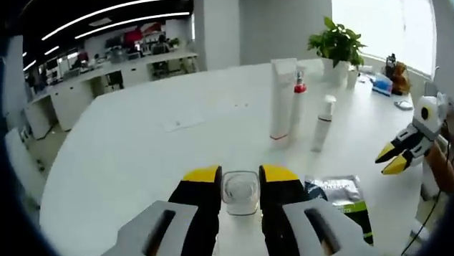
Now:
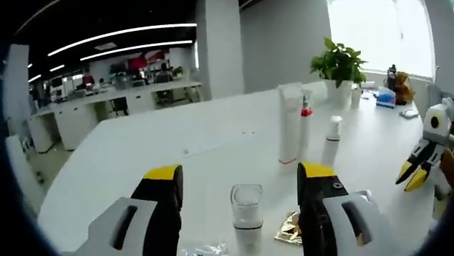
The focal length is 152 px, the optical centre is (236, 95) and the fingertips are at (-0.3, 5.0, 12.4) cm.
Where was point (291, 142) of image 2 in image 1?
[283, 118]
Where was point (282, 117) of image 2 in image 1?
[274, 92]
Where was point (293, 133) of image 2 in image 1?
[286, 109]
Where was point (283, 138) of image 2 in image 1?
[275, 114]
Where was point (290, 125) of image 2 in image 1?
[282, 101]
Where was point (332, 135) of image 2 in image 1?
[324, 114]
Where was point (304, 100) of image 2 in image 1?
[298, 77]
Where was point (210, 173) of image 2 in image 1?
[201, 146]
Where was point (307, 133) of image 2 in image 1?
[300, 110]
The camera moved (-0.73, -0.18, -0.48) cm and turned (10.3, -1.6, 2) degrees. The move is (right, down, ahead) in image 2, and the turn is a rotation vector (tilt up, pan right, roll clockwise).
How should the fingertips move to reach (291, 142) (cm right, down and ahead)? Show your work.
In image 1: (283, 118)
Lens distortion: small
Without the rotation = (283, 118) rotated by (-10.3, 1.6, -2) degrees = (291, 146)
Shift in y = 146 - 142 = 4 px, too small to triangulate
Depth by eye ≈ 26.4 cm
Right of the camera ≈ 10.5 cm
Down from the camera ≈ 8.8 cm
From the fingertips = (right, down, depth) - fingertips = (10.5, 8.8, 26.4) - (-0.3, 5.0, 12.4) = (10.8, 3.8, 14.0) cm
Would the fingertips close on that exact spot? no
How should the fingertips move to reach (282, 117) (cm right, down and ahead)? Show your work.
In image 1: (274, 92)
Lens distortion: small
Without the rotation = (274, 92) rotated by (-10.3, 1.6, -2) degrees = (279, 118)
Shift in x = 279 - 282 = -3 px, too small to triangulate
Depth by eye ≈ 25.8 cm
Right of the camera ≈ 8.2 cm
Down from the camera ≈ 3.8 cm
From the fingertips = (right, down, depth) - fingertips = (8.2, 3.8, 25.8) - (-0.3, 5.0, 12.4) = (8.5, -1.2, 13.4) cm
Would the fingertips close on that exact spot? no
